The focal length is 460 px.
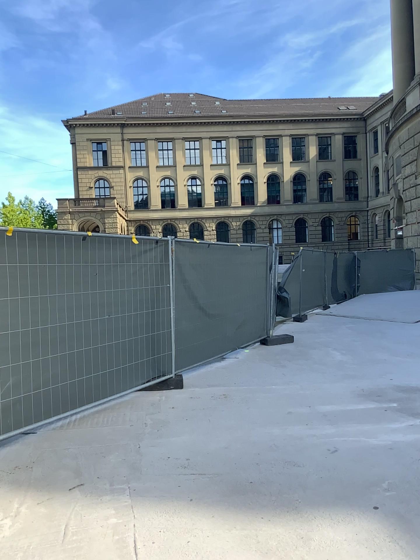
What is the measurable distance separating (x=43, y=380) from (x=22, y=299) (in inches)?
32.4

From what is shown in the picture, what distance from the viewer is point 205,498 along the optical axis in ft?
10.4

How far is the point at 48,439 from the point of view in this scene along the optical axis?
4.22 meters

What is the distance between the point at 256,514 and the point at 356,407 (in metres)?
2.37

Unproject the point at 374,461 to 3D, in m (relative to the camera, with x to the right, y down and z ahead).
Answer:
(1.32, 1.50, 3.71)

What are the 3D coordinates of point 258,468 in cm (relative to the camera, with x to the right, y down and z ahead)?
(38, 151, 362)

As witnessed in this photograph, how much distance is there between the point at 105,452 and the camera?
3941mm

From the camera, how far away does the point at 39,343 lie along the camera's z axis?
459 centimetres

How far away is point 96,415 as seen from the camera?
15.9 ft

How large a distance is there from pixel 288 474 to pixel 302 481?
0.13 metres

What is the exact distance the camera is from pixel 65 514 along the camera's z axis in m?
2.99

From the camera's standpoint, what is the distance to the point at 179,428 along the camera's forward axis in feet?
14.7

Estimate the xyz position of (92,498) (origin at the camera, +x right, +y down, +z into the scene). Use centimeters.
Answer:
(-80, 154, 318)

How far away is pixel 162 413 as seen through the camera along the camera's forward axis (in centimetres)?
492

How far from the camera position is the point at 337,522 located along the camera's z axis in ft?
9.39
